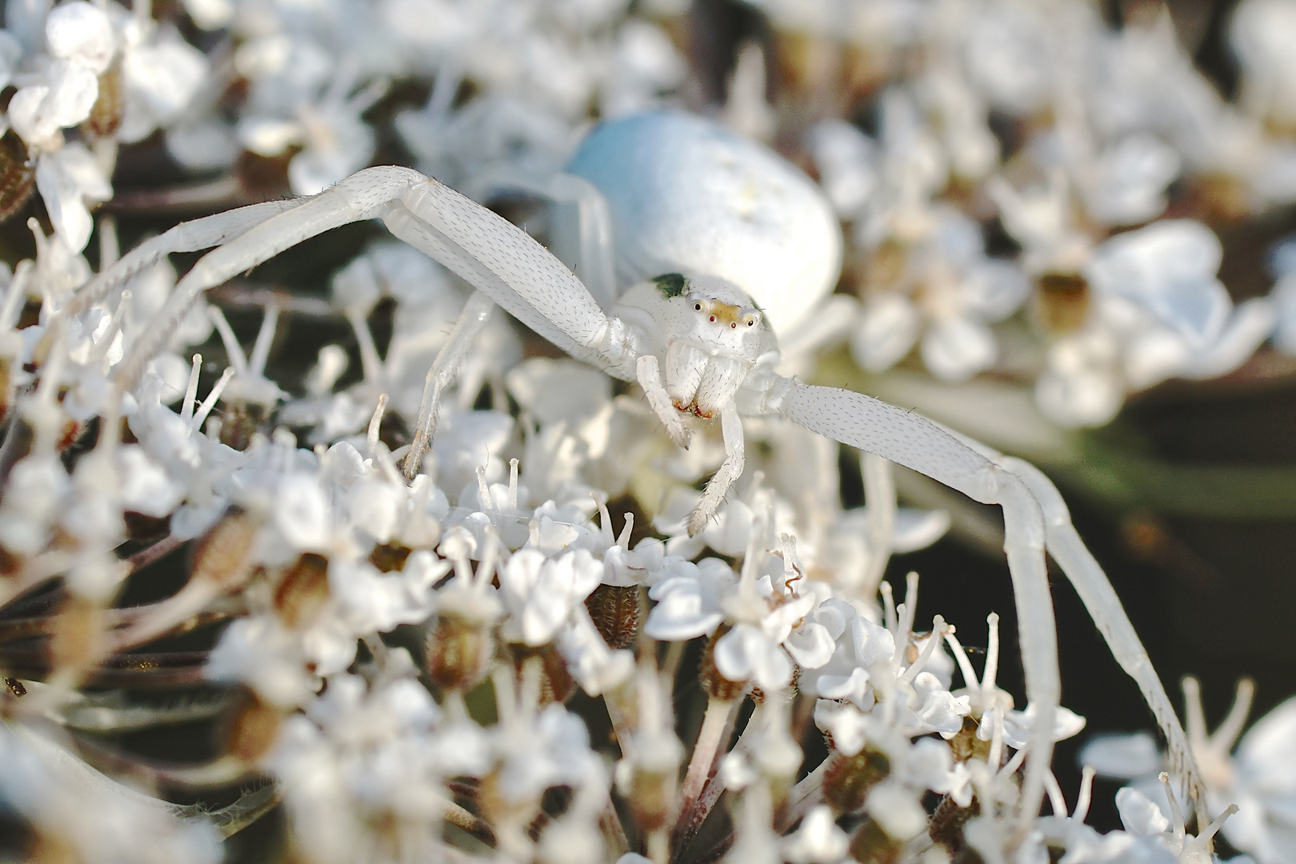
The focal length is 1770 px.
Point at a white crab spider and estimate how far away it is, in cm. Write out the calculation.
Pixel: (677, 384)
Endpoints: (179, 228), (1182, 734)
Apparent size = sqrt((1182 - 179)**2 + (734 - 228)**2) = 1123 px
Real size ~ 2.1 cm
Distance from the camera = focal length * real size / apparent size = 1770 * 2.1 / 1123 = 3.3 cm
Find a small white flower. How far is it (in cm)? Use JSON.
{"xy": [71, 190], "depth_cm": 3.3}
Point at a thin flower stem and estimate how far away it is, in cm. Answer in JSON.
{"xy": [706, 753], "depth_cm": 3.0}
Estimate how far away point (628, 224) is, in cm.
3.7
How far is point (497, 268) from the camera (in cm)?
3.3
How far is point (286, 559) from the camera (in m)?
0.028
